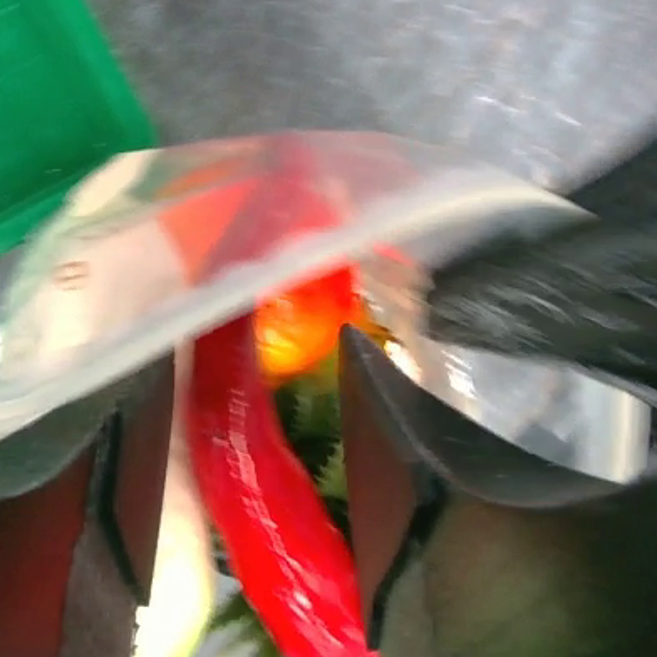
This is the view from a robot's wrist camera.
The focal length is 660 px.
**Question:** whats the distance gripper tips -> the red chili at (289, 557)
Answer in centimetres. Roughly is fine. Say it as you would aloud.
**Answer:** Six centimetres

